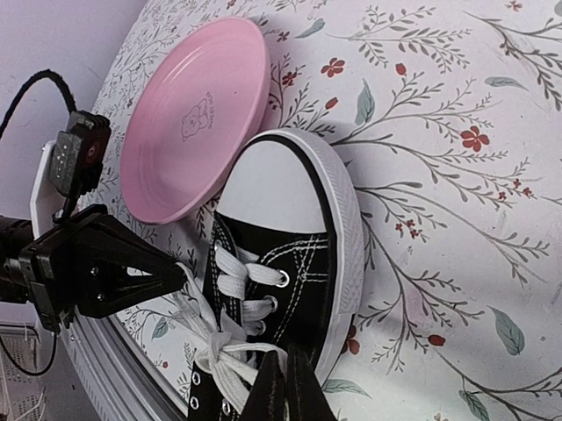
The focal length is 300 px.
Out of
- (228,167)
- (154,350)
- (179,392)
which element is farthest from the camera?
(154,350)

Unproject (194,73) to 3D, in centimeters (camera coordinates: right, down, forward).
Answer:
(-8.7, -13.4, 26.8)

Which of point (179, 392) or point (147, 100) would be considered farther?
point (147, 100)

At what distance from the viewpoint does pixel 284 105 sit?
0.202 m

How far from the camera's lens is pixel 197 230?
227 millimetres

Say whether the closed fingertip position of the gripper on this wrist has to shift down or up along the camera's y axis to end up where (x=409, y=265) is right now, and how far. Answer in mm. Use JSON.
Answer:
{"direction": "up", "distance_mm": 25}

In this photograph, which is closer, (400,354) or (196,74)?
(400,354)

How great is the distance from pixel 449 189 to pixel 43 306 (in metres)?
0.250

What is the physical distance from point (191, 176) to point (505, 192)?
219mm

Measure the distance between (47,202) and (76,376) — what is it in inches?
14.03

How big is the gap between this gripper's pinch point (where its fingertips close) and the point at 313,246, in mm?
54

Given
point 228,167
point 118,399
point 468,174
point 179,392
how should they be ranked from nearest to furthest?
point 468,174 < point 228,167 < point 179,392 < point 118,399

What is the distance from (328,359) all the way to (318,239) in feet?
0.192

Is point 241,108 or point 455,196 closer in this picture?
point 455,196

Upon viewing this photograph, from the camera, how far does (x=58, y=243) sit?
15.3cm

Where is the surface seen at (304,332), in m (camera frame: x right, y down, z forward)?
(0.010, 0.058, 0.131)

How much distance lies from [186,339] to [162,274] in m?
0.065

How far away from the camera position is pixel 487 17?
12.6 centimetres

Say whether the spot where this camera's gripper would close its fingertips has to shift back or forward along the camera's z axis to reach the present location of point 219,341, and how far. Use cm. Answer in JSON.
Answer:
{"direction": "forward", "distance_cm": 2.9}

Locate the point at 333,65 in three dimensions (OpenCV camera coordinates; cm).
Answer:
(3.4, -9.7, 18.5)

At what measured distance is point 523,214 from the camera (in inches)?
4.18

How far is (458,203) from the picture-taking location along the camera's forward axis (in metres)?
0.126

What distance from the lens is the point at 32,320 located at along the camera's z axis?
0.547 m

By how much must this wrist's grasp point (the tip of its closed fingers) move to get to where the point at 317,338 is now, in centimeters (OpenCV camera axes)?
(1.5, 0.7, 3.4)

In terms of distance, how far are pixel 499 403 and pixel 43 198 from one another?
0.942 ft

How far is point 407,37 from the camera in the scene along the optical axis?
0.514ft

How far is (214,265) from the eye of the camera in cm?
16.2
